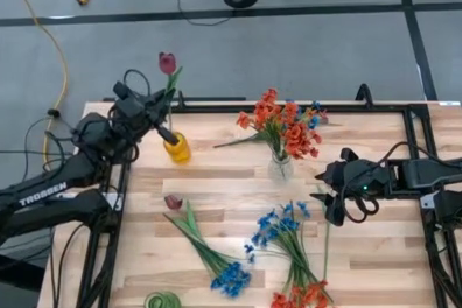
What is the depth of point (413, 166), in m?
0.745
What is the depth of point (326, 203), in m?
0.849
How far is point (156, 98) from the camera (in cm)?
83.3
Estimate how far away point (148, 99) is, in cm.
82.4
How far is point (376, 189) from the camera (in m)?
0.748
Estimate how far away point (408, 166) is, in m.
0.748
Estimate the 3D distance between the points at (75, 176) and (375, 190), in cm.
61.9
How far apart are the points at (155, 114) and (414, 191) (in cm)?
56.7
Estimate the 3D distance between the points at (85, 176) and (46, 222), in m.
0.151
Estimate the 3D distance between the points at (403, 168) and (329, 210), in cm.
18.1
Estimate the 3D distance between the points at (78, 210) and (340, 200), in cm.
61.6
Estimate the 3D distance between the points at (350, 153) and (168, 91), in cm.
44.3
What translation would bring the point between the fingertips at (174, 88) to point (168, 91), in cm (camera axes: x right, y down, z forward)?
-1.1, 1.0, -0.9
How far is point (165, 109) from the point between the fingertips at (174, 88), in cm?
5.3
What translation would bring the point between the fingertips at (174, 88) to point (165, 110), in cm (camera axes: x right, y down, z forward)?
-2.2, 5.0, 0.3
